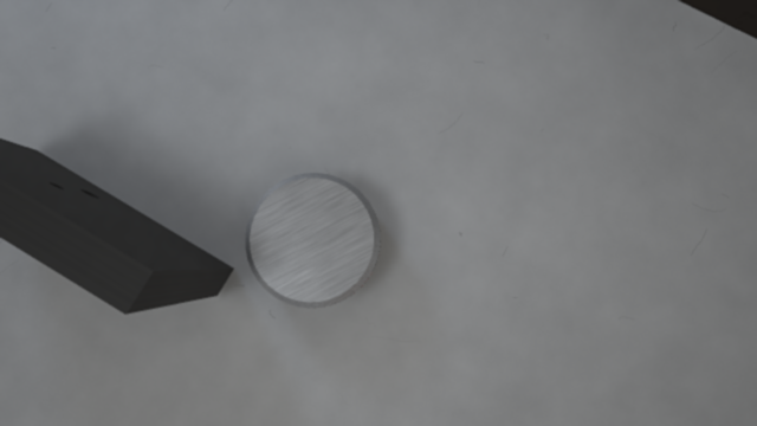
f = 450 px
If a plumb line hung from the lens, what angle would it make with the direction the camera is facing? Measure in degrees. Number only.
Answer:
6
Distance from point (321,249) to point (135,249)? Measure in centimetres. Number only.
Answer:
10.2
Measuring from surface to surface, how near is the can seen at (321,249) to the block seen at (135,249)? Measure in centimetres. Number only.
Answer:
1.8
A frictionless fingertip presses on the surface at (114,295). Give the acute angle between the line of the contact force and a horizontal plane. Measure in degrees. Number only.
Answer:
90
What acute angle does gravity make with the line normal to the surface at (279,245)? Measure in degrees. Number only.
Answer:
0
